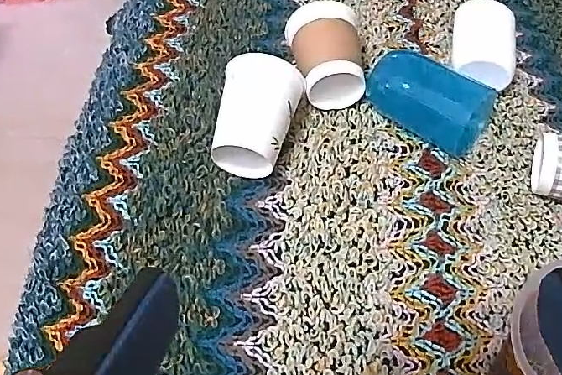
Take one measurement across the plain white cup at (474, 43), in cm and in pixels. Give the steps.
Real size ≈ 6.3 cm
Edge pixels: (452, 41), (516, 47)
Size in pixels = √((516 − 452)² + (47 − 41)²) = 64 px
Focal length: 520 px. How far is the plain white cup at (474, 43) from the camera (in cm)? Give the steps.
Depth = focal length × real size ÷ size in pixels = 520 × 6.3 ÷ 64 = 51.2 cm
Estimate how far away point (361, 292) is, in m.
0.361
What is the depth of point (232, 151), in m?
0.399
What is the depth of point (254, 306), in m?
0.350
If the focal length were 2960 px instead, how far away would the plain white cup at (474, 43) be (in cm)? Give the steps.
Depth = focal length × real size ÷ size in pixels = 2960 × 6.3 ÷ 64 = 291.4 cm
